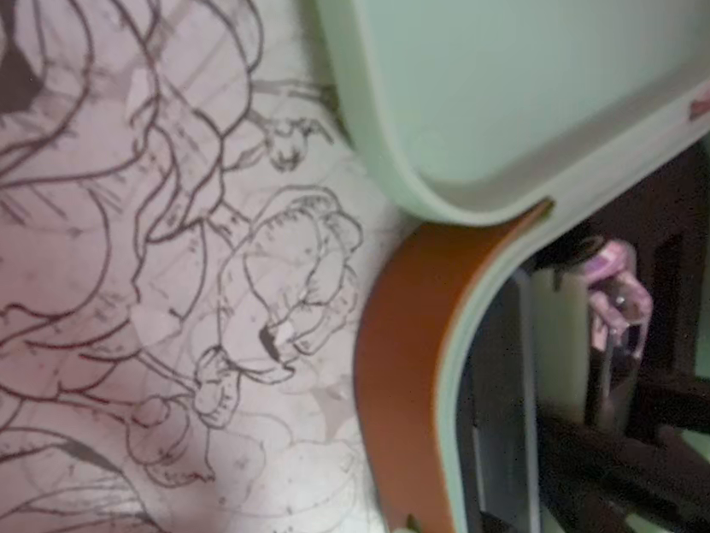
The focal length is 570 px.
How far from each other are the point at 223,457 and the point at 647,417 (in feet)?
0.31

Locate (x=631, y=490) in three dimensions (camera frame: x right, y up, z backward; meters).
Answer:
(0.049, -0.040, -0.119)

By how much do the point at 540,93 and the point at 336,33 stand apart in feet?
0.15

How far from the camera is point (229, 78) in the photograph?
0.09m

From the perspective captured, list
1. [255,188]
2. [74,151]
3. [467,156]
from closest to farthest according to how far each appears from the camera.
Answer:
[74,151] → [255,188] → [467,156]

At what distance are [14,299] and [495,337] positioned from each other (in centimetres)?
8.6

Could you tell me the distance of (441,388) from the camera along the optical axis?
0.10m

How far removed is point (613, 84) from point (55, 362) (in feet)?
0.39

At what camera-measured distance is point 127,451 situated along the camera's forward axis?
0.08 metres

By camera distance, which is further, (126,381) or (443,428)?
(443,428)

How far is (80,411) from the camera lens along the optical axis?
0.08m

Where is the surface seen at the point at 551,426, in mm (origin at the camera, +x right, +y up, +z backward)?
(39, -32, -132)

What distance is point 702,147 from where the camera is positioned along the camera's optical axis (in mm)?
148

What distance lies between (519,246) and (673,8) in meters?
0.07

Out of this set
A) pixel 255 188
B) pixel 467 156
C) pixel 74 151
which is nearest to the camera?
pixel 74 151

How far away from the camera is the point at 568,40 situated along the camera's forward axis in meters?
0.12

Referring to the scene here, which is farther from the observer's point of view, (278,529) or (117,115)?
(278,529)

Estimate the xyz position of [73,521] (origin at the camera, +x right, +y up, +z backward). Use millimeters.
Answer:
(-43, -37, -77)

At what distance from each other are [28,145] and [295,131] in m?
0.04

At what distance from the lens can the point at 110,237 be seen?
77 millimetres

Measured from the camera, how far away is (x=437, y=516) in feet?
0.36

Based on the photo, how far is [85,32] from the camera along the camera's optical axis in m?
0.07

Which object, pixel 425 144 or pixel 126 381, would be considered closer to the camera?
pixel 126 381
